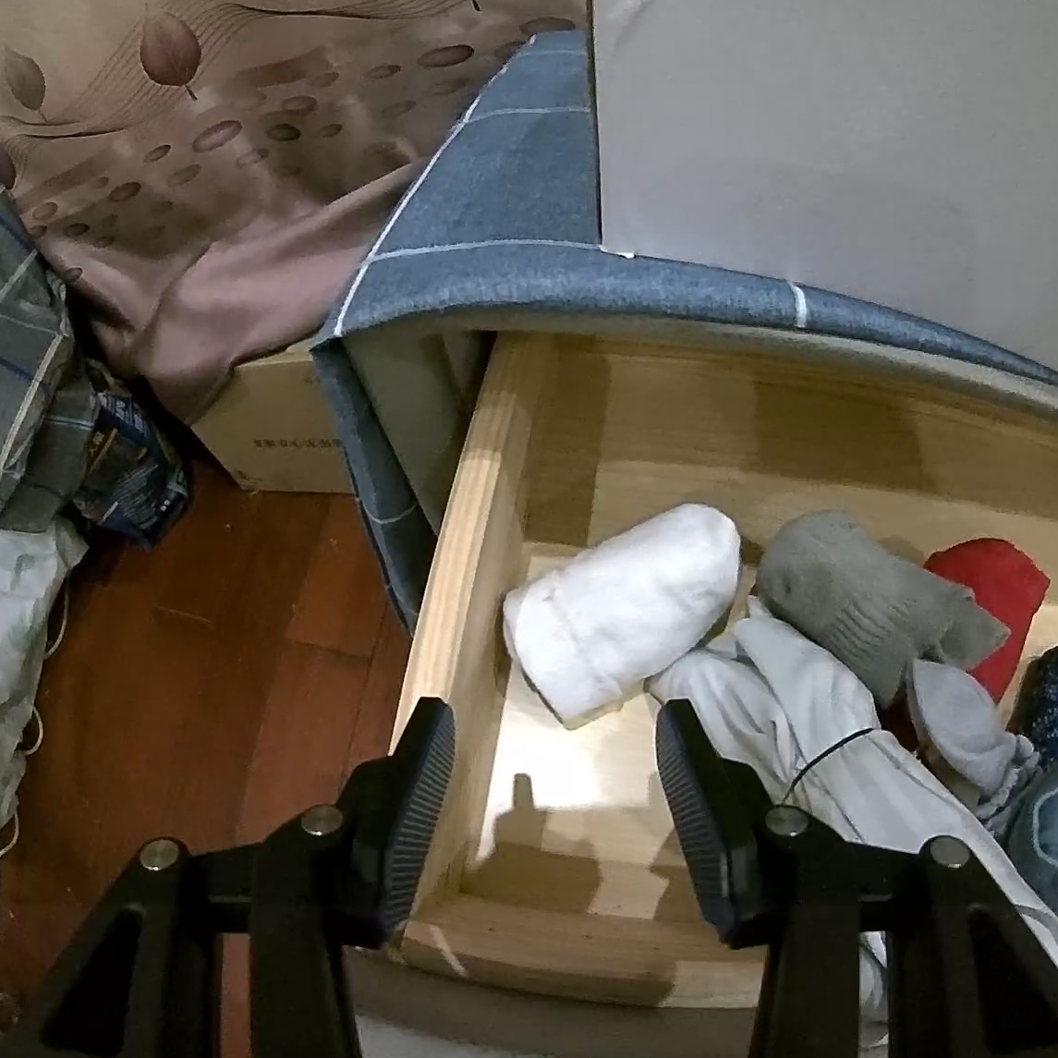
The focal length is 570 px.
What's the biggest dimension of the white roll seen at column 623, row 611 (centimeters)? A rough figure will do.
9 cm
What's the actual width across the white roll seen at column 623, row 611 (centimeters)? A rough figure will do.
5 cm
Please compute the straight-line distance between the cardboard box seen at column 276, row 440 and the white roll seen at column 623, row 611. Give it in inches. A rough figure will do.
20 in
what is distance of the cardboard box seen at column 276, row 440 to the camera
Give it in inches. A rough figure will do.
22 in
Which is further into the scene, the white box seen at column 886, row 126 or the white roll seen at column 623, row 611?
the white roll
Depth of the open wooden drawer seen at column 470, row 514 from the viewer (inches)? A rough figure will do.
7 in
